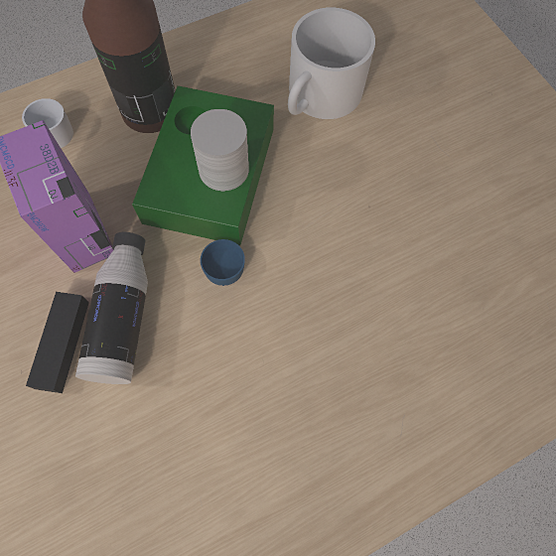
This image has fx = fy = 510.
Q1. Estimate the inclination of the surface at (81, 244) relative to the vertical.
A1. Around 0 deg

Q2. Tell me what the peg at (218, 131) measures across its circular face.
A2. Around 0.051m

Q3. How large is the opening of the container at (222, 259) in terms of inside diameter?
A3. Around 0.042m

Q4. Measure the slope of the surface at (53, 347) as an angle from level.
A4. Around 0 deg

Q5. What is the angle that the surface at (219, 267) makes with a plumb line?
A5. Around 90 deg

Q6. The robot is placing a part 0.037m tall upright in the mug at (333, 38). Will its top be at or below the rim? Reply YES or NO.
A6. YES

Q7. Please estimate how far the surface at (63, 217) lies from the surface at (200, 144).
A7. Around 0.134m

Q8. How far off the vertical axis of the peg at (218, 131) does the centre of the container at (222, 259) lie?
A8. Around 0.090m

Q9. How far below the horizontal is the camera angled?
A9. Around 69 deg

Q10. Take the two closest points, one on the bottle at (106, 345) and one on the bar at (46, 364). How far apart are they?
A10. Around 0.013m

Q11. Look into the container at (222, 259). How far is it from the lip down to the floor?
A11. Around 0.017m

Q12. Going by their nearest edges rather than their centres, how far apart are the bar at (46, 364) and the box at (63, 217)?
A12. Around 0.028m

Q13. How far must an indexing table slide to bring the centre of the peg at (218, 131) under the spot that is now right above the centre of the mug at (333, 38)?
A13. Around 0.182m

